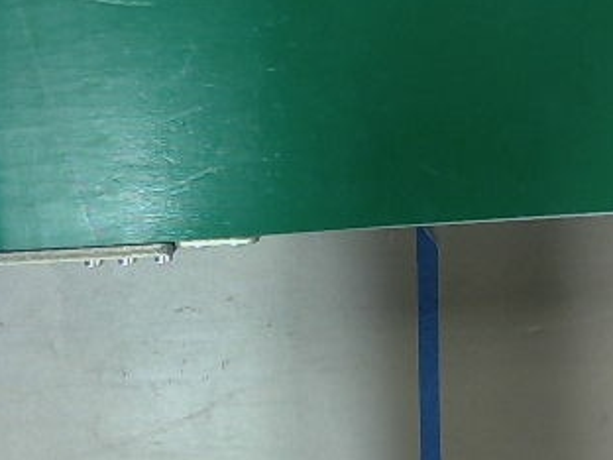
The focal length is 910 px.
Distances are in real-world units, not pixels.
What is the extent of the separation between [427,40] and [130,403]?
0.763ft

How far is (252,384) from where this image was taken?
45.2 cm

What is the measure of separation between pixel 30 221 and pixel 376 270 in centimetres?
16.2

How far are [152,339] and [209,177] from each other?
4.72 inches

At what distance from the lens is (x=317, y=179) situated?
36.1 centimetres

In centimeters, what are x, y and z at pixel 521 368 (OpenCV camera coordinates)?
(10.7, 6.9, 44.7)

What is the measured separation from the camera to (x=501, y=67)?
0.353 metres

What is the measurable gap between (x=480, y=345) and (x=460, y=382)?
21mm

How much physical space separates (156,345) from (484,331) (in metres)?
0.161

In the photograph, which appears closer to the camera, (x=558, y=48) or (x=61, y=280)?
(x=558, y=48)

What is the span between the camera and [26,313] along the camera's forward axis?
17.65 inches

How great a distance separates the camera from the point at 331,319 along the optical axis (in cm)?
44.5

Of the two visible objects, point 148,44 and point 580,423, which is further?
point 580,423

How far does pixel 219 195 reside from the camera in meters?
0.363

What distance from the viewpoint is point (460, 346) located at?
44.5 centimetres

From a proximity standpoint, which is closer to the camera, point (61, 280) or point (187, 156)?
point (187, 156)

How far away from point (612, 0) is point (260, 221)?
16.1 cm

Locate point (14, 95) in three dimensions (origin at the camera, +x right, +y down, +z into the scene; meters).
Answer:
(-0.113, -0.052, 0.359)

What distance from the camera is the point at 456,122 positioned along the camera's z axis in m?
0.357

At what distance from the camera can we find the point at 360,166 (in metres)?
0.360

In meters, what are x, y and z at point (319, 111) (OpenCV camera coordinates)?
(0.005, -0.046, 0.357)
